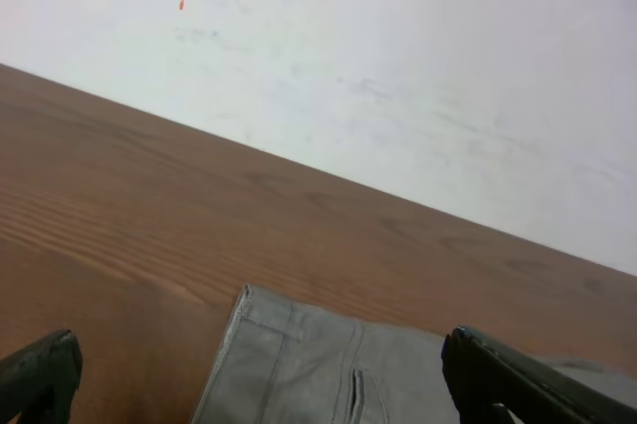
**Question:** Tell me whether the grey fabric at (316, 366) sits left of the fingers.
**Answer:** no

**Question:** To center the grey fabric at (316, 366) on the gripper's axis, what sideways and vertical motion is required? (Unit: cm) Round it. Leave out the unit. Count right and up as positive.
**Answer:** 4, -17

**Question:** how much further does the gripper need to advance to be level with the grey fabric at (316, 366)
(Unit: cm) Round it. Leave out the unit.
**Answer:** 14

